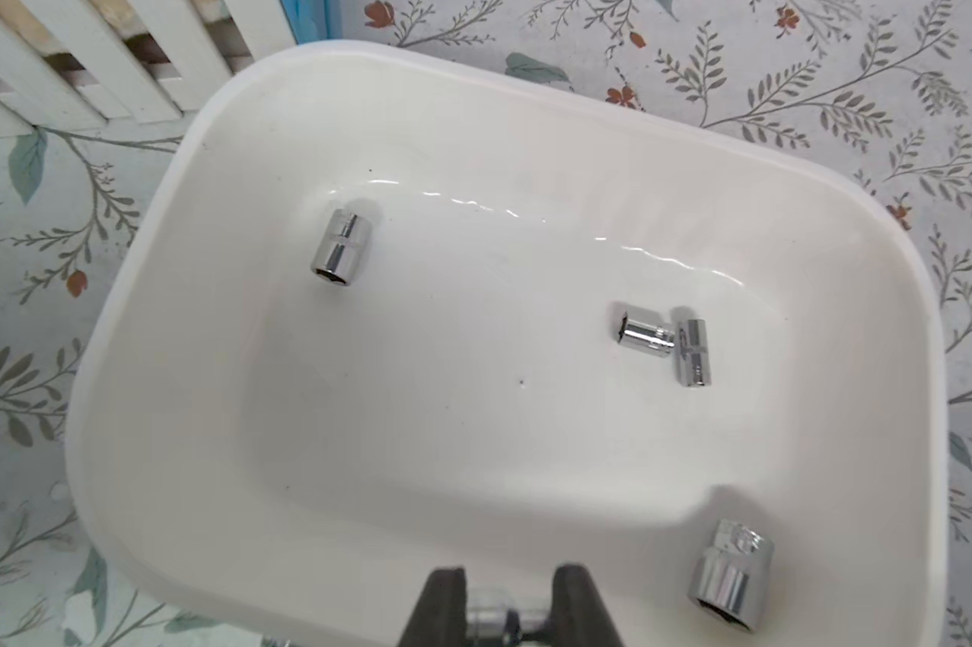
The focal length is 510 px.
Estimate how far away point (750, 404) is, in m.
0.21
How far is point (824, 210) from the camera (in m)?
0.18
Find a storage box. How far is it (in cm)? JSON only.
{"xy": [886, 296], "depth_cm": 18.8}
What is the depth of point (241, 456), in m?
0.19
